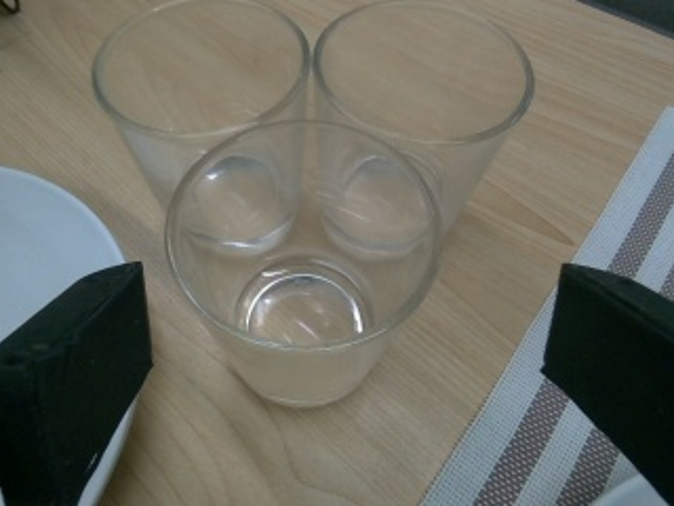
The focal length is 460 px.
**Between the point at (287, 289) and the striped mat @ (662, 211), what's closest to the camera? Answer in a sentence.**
Comparing how far the point at (287, 289) and the striped mat @ (662, 211) are from the camera, the nearer is the point at (287, 289).

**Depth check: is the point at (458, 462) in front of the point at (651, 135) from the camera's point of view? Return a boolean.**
True

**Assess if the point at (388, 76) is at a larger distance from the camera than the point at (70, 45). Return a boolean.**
False

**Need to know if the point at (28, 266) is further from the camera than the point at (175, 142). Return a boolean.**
True

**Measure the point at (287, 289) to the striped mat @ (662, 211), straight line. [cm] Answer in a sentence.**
distance from the point at (287, 289) to the striped mat @ (662, 211) is roughly 19 cm

